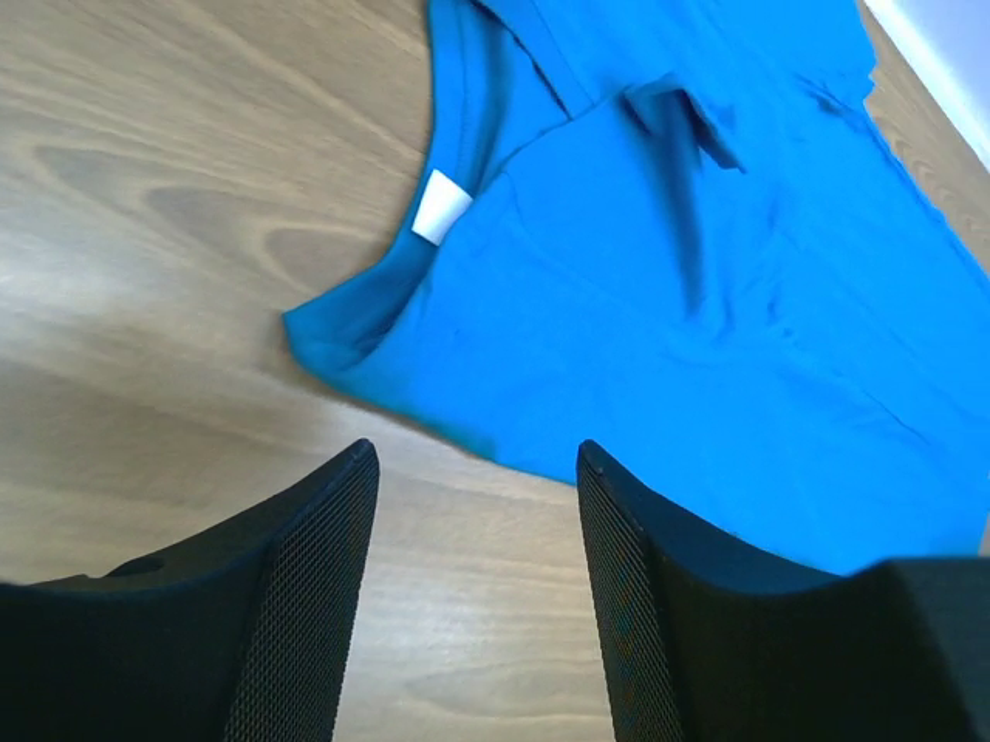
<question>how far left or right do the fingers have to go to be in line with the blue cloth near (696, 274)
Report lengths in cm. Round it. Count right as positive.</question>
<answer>11</answer>
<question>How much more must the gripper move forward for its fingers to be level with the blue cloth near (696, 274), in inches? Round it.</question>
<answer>6</answer>
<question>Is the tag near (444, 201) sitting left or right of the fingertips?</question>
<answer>left</answer>
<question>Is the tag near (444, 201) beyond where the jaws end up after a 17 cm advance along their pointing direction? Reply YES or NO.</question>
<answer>NO</answer>
